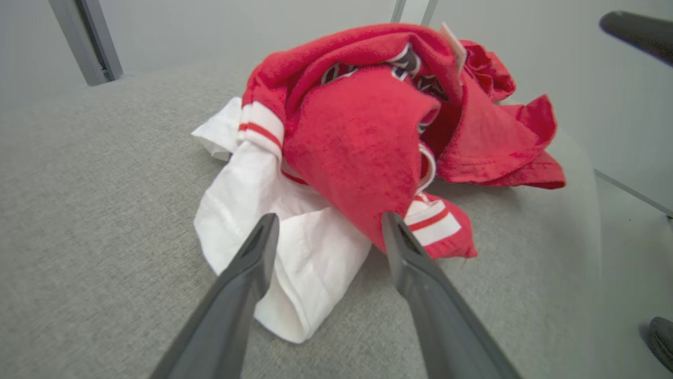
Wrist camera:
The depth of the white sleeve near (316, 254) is 127 millimetres.
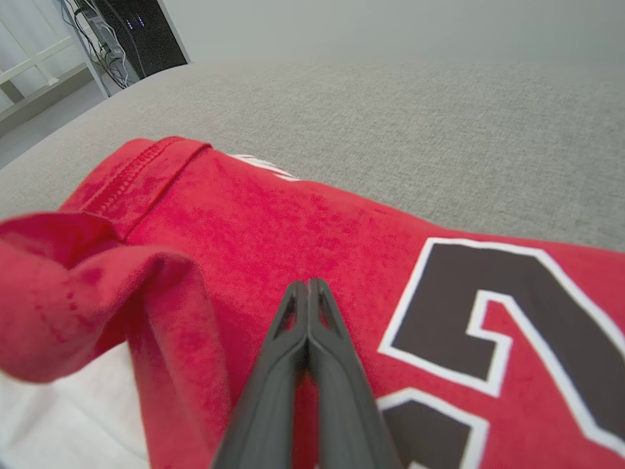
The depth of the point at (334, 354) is 71 millimetres.
